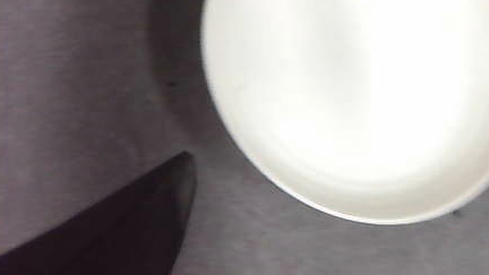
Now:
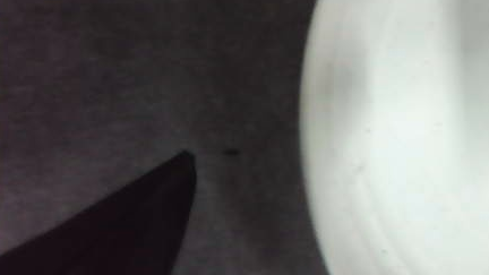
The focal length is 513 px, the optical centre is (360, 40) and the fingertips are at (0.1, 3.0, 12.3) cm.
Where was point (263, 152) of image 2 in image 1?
[188, 83]
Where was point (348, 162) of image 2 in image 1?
[233, 81]
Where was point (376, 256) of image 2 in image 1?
[254, 130]
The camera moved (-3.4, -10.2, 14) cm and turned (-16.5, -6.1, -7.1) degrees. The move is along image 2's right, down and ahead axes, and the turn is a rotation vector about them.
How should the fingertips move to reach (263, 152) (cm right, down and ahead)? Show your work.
In image 1: (188, 83)
Lens distortion: small
With the camera's turn undone = (188, 83) rotated by (16.5, 6.1, 7.1) degrees = (249, -84)
Parallax in y = -84 − 152 = -236 px
Pixels from centre = -84 − 40 = -124 px
Depth = (focal length × move down − pixels from centre × move ahead) ÷ parallax = (513 × (-10.2) − (-124) × 14) ÷ (-236) = (-5232.6 − (-1736)) ÷ (-236) = -3496.6 ÷ (-236) = 14.8 cm
Right of the camera = (x − centre x) × depth ÷ focal length = (263 − 360) × 14.8 ÷ 513 = -2.8 cm
Down from the camera = (y − centre y) × depth ÷ focal length = (152 − 40) × 14.8 ÷ 513 = 3.2 cm
From the fingertips = (right, down, depth) − fingertips = (-2.8, 3.2, 14.8) − (0.1, 3.0, 12.3) = (-2.9, 0.2, 2.5) cm
If I closed now, would that point be between the fingertips? no
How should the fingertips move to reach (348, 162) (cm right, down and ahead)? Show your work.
In image 1: (233, 81)
Lens distortion: small
With the camera's turn undone = (233, 81) rotated by (16.5, 6.1, 7.1) degrees = (293, -80)
Parallax in y = -80 − 162 = -242 px
Pixels from centre = -80 − 40 = -120 px
Depth = (focal length × move down − pixels from centre × move ahead) ÷ parallax = (513 × (-10.2) − (-120) × 14) ÷ (-242) = (-5232.6 − (-1680)) ÷ (-242) = -3552.6 ÷ (-242) = 14.7 cm
Right of the camera = (x − centre x) × depth ÷ focal length = (348 − 360) × 14.7 ÷ 513 = -0.3 cm
Down from the camera = (y − centre y) × depth ÷ focal length = (162 − 40) × 14.7 ÷ 513 = 3.5 cm
From the fingertips = (right, down, depth) − fingertips = (-0.3, 3.5, 14.7) − (0.1, 3.0, 12.3) = (-0.4, 0.5, 2.4) cm
If I closed now, would that point be between the fingertips? no
